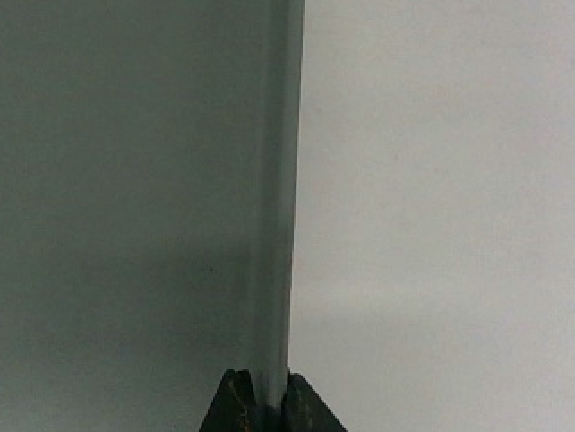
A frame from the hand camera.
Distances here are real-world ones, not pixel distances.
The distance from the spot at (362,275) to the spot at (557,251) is 64 millimeters.
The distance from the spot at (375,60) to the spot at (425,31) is 24 millimeters.
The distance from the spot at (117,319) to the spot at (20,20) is 69 millimeters.
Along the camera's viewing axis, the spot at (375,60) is 301 millimeters out.
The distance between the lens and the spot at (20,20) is 141 millimeters.
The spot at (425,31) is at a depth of 303 millimeters.
